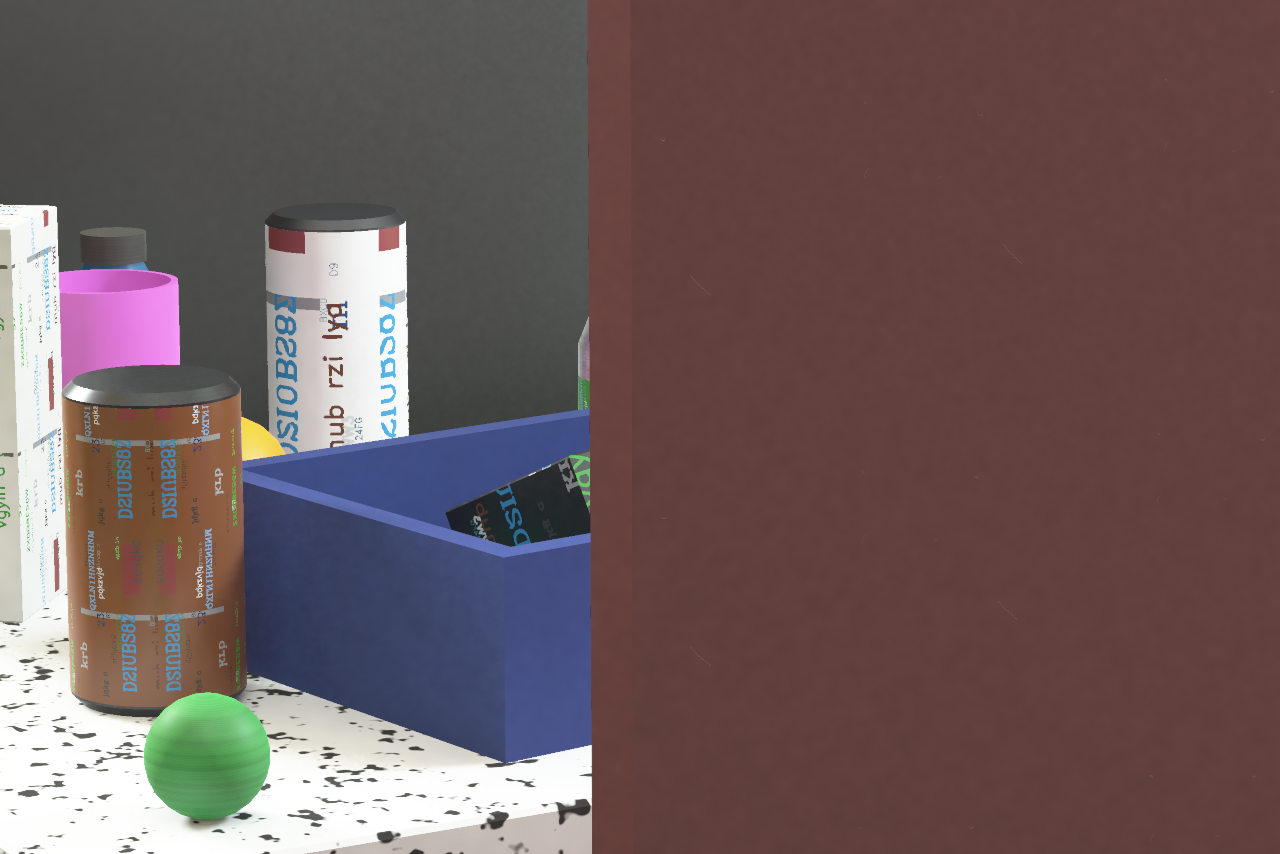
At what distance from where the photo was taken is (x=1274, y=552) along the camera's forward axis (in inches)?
44.17

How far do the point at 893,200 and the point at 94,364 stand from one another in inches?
33.81

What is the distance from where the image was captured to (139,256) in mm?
1945

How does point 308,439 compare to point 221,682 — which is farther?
point 308,439

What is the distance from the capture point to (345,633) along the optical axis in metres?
1.59

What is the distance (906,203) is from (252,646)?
65.0 cm

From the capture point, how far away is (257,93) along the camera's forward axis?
210.1 cm

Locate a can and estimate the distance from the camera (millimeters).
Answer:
(154, 536), 1564 millimeters

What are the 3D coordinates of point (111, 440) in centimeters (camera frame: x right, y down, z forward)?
(-19.3, 0.5, 155.9)

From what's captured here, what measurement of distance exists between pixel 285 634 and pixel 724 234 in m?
0.64

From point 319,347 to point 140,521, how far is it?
43.1cm

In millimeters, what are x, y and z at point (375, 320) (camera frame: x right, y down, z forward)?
(-123, -50, 1989)

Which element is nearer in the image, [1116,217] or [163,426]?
[1116,217]

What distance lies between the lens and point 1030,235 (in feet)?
3.49

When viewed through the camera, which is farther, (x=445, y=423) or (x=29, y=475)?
(x=445, y=423)

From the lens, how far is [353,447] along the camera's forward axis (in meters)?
1.70

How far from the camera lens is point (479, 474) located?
172.9 centimetres

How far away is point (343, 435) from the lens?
78.49 inches
